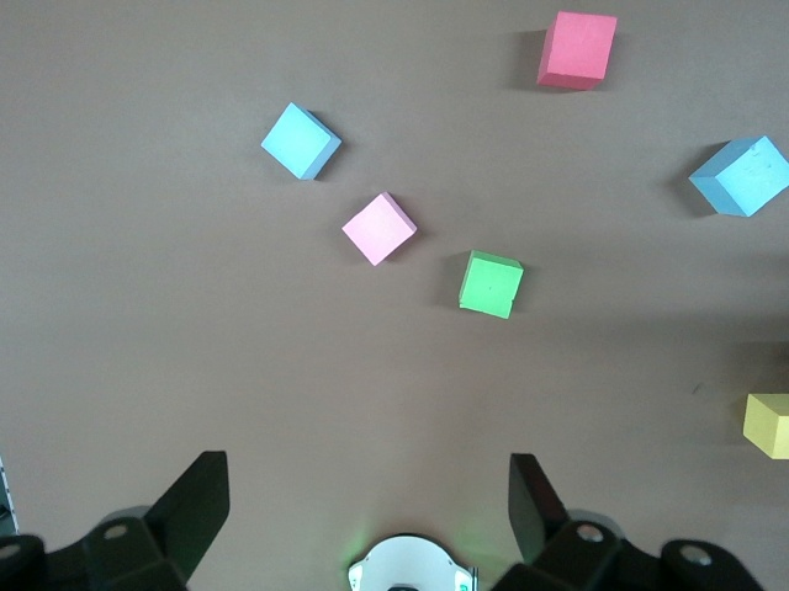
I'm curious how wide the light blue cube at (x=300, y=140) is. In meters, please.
0.069 meters
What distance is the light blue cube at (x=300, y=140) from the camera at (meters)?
0.538 meters
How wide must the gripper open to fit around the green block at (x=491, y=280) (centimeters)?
6.1 centimeters
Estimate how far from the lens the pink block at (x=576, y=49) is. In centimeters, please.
49.1 centimeters
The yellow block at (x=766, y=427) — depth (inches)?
23.0 inches
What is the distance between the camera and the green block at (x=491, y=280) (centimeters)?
55.6 centimeters
